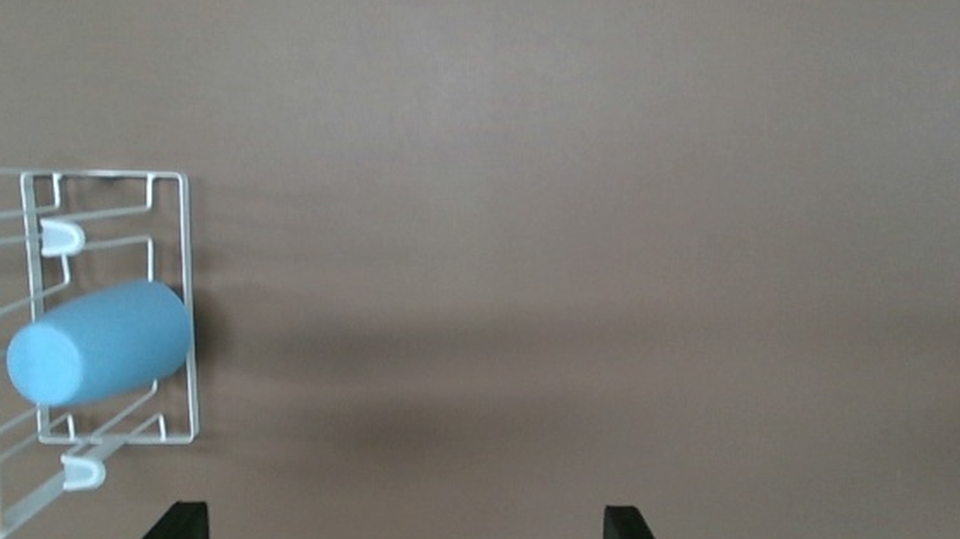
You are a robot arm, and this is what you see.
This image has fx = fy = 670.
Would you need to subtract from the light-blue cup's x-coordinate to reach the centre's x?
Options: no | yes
no
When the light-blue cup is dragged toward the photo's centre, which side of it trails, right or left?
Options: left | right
left
